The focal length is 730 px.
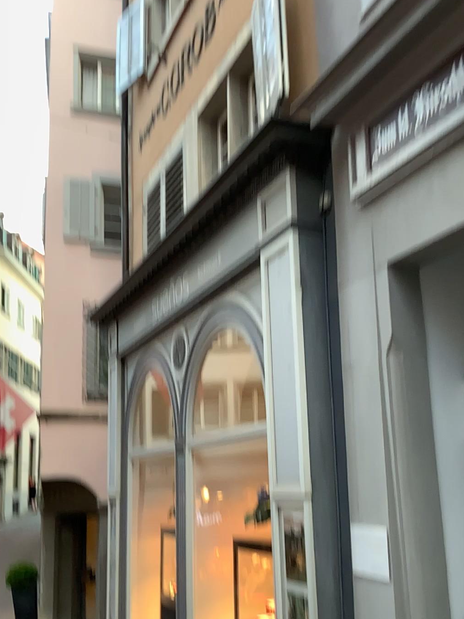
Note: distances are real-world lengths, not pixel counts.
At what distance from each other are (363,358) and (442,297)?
0.59 meters

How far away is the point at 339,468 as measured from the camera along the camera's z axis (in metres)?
4.43

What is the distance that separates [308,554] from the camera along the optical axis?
434cm

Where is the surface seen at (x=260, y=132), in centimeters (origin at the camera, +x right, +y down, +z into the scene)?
(19, -114, 479)

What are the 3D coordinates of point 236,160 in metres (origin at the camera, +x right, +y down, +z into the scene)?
(0.03, -1.01, 4.98)

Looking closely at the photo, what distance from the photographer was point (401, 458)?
3.84 m

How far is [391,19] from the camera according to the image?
359 cm

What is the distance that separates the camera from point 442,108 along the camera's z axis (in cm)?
355

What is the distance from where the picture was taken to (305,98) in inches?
171

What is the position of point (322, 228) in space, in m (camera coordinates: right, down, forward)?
(0.59, -0.53, 4.80)

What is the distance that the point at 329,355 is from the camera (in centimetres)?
457

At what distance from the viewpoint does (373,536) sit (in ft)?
12.8

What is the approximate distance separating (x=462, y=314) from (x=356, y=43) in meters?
1.61

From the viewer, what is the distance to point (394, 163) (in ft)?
12.8
